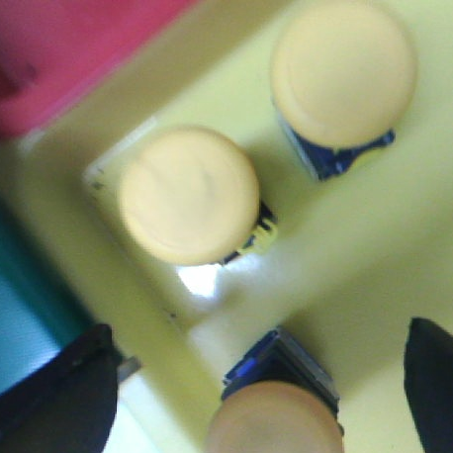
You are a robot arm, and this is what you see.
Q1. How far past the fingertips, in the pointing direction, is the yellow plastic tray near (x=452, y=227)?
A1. roughly 8.9 centimeters

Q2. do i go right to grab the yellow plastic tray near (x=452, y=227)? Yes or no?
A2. yes

